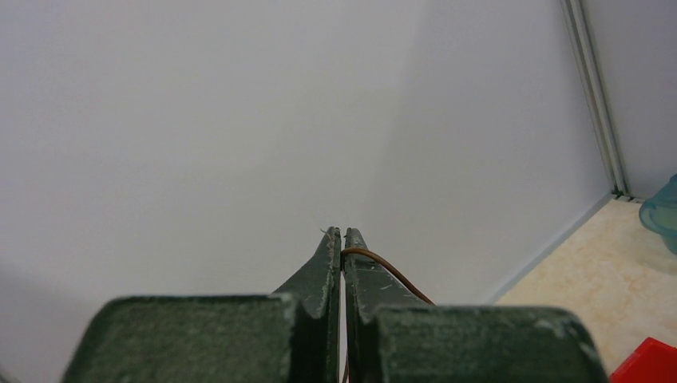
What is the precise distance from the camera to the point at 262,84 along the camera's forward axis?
0.549 metres

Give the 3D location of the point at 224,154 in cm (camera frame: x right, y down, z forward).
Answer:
(-18.9, -5.9, 54.6)

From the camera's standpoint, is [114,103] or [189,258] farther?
[189,258]

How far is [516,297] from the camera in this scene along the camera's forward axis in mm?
745

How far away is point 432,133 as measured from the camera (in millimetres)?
675

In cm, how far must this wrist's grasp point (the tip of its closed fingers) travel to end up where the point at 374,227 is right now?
51.8

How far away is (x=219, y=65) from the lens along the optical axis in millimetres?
522

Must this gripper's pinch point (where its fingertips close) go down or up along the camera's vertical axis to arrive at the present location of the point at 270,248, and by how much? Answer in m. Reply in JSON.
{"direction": "down", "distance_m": 0.079}

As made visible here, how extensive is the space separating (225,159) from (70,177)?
8.24 inches

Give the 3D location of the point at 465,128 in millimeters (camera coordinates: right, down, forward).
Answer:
(246, -128, 700)

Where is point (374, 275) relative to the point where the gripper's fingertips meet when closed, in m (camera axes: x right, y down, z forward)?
(0.008, 0.002, -0.060)

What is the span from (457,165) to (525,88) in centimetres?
23.3

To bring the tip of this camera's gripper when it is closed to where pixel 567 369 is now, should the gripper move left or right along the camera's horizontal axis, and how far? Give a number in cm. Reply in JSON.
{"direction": "right", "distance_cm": 2.0}

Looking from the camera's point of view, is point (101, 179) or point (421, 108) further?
point (421, 108)

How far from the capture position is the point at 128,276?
0.526 meters

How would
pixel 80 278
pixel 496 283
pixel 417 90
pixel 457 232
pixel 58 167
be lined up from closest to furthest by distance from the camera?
pixel 58 167
pixel 80 278
pixel 417 90
pixel 457 232
pixel 496 283

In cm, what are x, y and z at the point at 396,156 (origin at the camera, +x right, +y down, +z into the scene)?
(9.9, -6.6, 65.5)

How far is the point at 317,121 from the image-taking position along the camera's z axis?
591mm

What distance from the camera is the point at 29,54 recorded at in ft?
1.447

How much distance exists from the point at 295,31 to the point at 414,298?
1.848 feet

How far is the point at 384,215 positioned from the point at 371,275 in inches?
22.94

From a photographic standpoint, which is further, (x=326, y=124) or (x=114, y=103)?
(x=326, y=124)

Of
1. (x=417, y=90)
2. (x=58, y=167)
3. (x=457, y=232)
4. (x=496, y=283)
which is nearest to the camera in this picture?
(x=58, y=167)

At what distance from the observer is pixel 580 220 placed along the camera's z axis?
0.843 meters

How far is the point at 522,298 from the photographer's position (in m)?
0.736

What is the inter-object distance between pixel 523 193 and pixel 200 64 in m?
0.709

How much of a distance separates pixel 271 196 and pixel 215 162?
106 mm
